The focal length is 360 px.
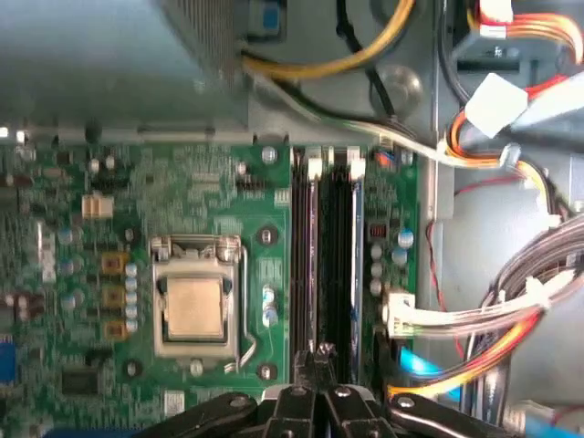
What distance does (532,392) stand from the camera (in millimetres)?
218

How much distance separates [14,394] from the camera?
0.668 ft

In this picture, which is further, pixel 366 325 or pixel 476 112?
pixel 366 325

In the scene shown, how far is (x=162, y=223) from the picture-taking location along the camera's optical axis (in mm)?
198

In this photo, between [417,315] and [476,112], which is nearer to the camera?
[476,112]

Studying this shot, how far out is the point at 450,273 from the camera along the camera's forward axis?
0.695ft

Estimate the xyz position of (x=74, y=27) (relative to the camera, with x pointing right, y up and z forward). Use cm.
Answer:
(-5.1, 4.7, 8.5)

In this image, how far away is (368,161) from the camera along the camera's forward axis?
0.193 m

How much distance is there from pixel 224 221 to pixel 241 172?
2.8 cm

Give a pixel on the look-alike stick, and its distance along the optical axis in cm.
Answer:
[313, 246], 19.0 cm

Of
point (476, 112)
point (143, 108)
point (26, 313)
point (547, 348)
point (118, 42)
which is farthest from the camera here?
point (547, 348)

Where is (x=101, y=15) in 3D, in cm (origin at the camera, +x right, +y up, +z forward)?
(-4.2, 4.6, 7.9)

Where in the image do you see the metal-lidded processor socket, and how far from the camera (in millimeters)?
[193, 307], 194 millimeters

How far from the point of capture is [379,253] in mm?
185

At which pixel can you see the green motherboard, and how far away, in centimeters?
(118,211), 19.8 centimeters

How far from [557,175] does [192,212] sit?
210 millimetres

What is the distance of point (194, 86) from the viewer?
128 mm

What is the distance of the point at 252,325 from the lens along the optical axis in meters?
0.198

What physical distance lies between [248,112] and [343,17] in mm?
74

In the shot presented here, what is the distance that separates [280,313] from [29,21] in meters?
0.160
